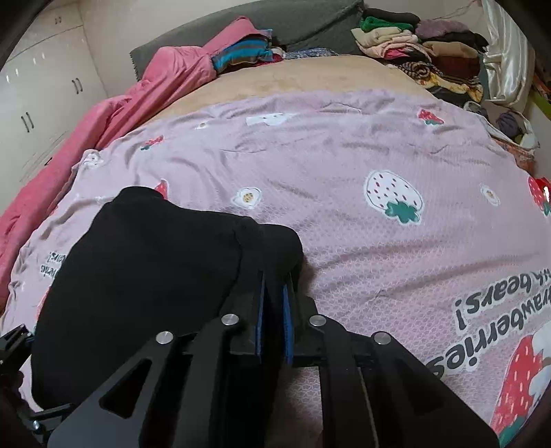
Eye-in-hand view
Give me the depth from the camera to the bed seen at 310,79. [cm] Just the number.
59.8

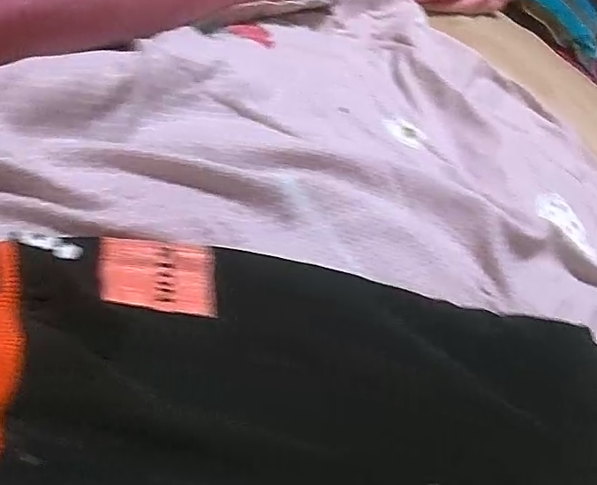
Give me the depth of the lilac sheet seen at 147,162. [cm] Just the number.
24.1

